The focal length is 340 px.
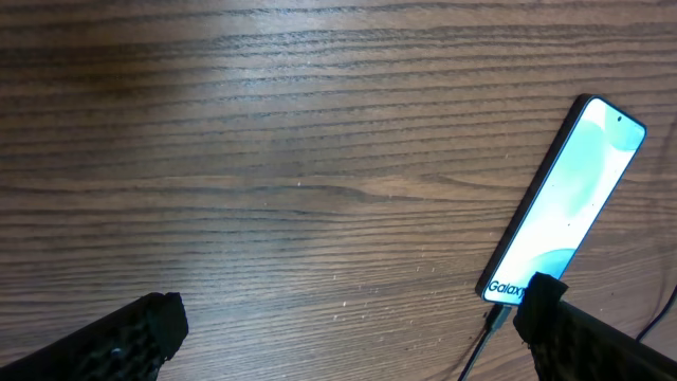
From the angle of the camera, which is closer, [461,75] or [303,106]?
[303,106]

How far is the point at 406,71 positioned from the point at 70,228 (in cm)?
16.9

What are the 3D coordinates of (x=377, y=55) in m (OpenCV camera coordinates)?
(0.018, -0.065, 0.165)

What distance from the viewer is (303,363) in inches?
8.73

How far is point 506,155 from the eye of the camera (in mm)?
217

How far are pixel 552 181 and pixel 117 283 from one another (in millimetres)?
263

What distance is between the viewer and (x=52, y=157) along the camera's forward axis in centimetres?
13.4

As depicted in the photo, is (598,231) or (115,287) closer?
(115,287)

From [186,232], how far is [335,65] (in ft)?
0.347

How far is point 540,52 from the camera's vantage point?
0.648 feet

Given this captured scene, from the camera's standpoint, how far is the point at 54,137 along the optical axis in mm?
132

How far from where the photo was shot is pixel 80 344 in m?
0.064

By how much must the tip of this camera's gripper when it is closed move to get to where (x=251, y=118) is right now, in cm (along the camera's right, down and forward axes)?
(-3.9, -6.7, 6.0)

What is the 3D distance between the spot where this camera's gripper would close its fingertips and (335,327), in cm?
13.6

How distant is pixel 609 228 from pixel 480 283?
13.4 cm

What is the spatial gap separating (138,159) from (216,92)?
0.044 metres

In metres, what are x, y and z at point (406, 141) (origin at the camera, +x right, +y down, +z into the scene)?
(0.037, -0.027, 0.188)

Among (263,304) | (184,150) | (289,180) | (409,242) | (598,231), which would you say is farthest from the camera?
(598,231)

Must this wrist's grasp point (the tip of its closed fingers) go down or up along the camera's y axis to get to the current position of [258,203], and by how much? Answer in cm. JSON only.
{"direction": "up", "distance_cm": 2.8}

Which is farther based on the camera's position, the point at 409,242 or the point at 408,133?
the point at 409,242

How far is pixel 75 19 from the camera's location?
12.2 cm

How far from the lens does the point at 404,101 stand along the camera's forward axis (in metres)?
0.179

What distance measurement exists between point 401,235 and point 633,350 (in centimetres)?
14.9

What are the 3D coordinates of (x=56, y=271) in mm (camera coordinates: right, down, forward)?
(-124, 35, 150)

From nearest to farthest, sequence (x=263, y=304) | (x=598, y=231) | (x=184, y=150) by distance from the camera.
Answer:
(x=184, y=150)
(x=263, y=304)
(x=598, y=231)

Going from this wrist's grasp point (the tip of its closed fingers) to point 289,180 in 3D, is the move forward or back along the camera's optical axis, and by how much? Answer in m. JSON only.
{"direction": "forward", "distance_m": 0.077}

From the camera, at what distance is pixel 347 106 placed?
0.169m
